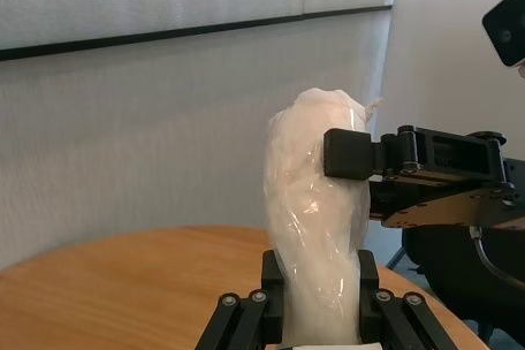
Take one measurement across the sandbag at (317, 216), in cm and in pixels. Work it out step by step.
True size ≈ 3.9 cm
Edges: (267, 216), (366, 216)
Size in pixels = 366 - 267 = 99 px
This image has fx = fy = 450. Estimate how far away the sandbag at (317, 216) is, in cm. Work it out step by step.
Distance = focal length · true size / size in pixels = 450 · 3.9 / 99 = 17.7 cm
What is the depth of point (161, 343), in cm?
41.5
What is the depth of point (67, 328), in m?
0.431
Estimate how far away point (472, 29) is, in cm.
116.9
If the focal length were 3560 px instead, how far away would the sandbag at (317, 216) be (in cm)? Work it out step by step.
Distance = focal length · true size / size in pixels = 3560 · 3.9 / 99 = 140.2 cm
